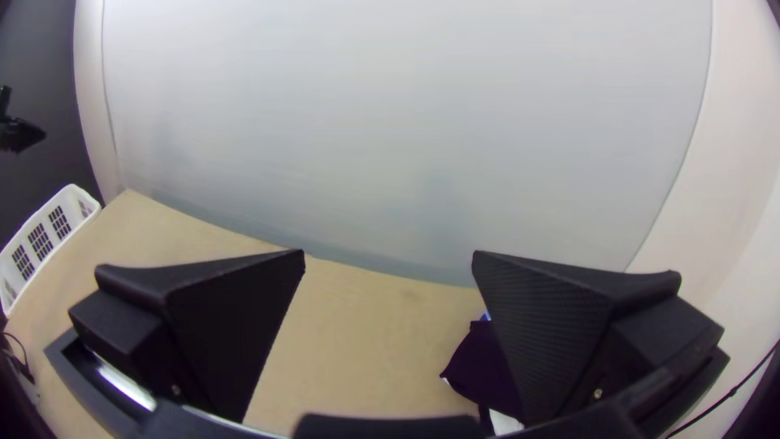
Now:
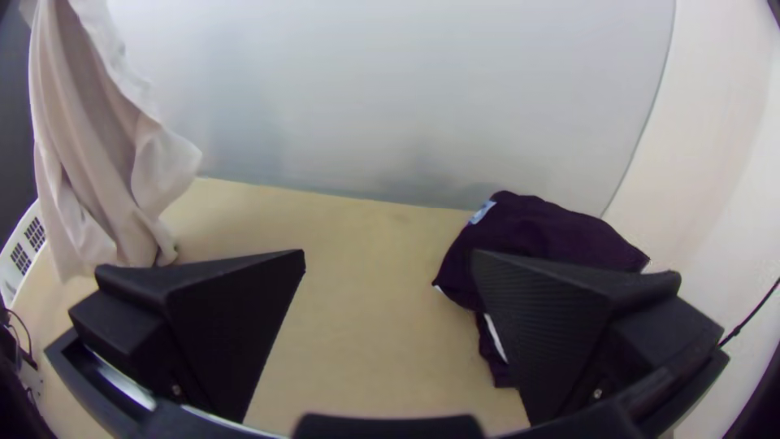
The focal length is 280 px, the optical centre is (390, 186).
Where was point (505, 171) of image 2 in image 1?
[523, 245]
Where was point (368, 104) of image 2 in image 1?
[389, 172]
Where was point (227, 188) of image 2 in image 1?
[236, 242]
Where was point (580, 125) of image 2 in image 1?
[603, 201]
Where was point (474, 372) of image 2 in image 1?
out of view
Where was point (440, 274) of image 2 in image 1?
[450, 365]
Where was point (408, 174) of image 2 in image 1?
[424, 243]
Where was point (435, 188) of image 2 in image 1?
[450, 258]
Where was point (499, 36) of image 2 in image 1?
[533, 111]
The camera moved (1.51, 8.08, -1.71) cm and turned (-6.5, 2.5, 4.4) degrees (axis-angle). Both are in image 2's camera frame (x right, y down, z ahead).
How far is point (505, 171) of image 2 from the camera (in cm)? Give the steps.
Same point in image 1: (523, 245)
Lens distortion: too large to triangulate
Depth by eye ≈ 61.5 cm
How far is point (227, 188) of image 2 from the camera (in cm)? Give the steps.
Same point in image 1: (236, 242)
Lens distortion: too large to triangulate
Depth by eye ≈ 53.5 cm
